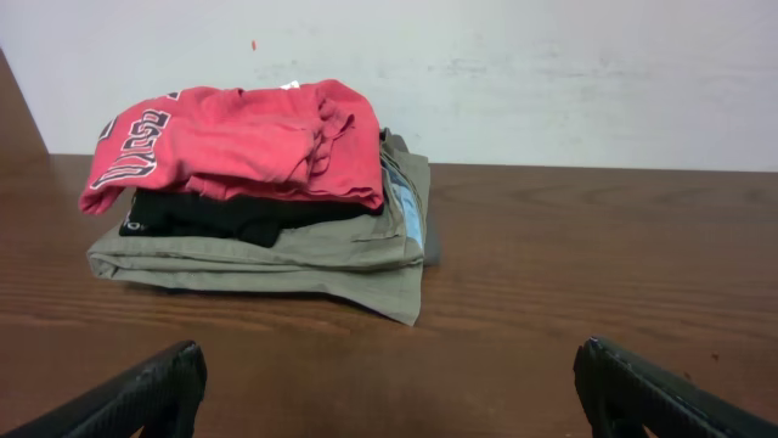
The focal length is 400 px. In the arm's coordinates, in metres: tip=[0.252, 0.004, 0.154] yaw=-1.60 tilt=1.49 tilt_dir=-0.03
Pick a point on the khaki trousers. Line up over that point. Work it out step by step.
Khaki trousers: pixel (292, 248)
Where the gripper would land: below the image
Error right in the image ≈ -0.079 m
Error up in the image ≈ 0.211 m
Image right, in the arm's axes = (cos(yaw), sin(yaw)) = (cos(-1.60), sin(-1.60)) = (-0.029, -1.000)
Image up, in the arm's axes = (-sin(yaw), cos(yaw)) = (1.000, -0.029)
Move = error right × image right + error up × image up = -0.079 × (-0.029, -1.000) + 0.211 × (1.000, -0.029) = (0.213, 0.073) m
Goal = tip + move = (0.252, 0.004) + (0.213, 0.073) = (0.465, 0.077) m
Distance to move = √(0.213² + 0.073²) = 0.225 m
Already lined up (within 0.02 m)? 0.225 ≥ 0.02, so no
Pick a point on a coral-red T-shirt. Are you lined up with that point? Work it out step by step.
Coral-red T-shirt: pixel (243, 134)
Where the gripper would land: below the image
Error right in the image ≈ -0.128 m
Error up in the image ≈ 0.266 m
Image right, in the arm's axes = (cos(yaw), sin(yaw)) = (cos(-1.60), sin(-1.60)) = (-0.029, -1.000)
Image up, in the arm's axes = (-sin(yaw), cos(yaw)) = (1.000, -0.029)
Move = error right × image right + error up × image up = -0.128 × (-0.029, -1.000) + 0.266 × (1.000, -0.029) = (0.270, 0.120) m
Goal = tip + move = (0.252, 0.004) + (0.270, 0.120) = (0.522, 0.124) m
Distance to move = √(0.270² + 0.120²) = 0.295 m
Lined up (within 0.02 m)? 0.295 ≥ 0.02, so no
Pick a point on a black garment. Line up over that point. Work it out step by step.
Black garment: pixel (208, 218)
Where the gripper would land: below the image
Error right in the image ≈ -0.149 m
Error up in the image ≈ 0.218 m
Image right, in the arm's axes = (cos(yaw), sin(yaw)) = (cos(-1.60), sin(-1.60)) = (-0.029, -1.000)
Image up, in the arm's axes = (-sin(yaw), cos(yaw)) = (1.000, -0.029)
Move = error right × image right + error up × image up = -0.149 × (-0.029, -1.000) + 0.218 × (1.000, -0.029) = (0.222, 0.143) m
Goal = tip + move = (0.252, 0.004) + (0.222, 0.143) = (0.474, 0.147) m
Distance to move = √(0.222² + 0.143²) = 0.264 m
Already lined up (within 0.02 m)? 0.264 ≥ 0.02, so no
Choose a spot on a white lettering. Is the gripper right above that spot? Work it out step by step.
White lettering: pixel (134, 153)
Where the gripper would land: below the image
Error right in the image ≈ -0.222 m
Error up in the image ≈ 0.255 m
Image right, in the arm's axes = (cos(yaw), sin(yaw)) = (cos(-1.60), sin(-1.60)) = (-0.029, -1.000)
Image up, in the arm's axes = (-sin(yaw), cos(yaw)) = (1.000, -0.029)
Move = error right × image right + error up × image up = -0.222 × (-0.029, -1.000) + 0.255 × (1.000, -0.029) = (0.261, 0.215) m
Goal = tip + move = (0.252, 0.004) + (0.261, 0.215) = (0.513, 0.219) m
Distance to move = √(0.261² + 0.215²) = 0.338 m
Lined up (within 0.02 m)? 0.338 ≥ 0.02, so no
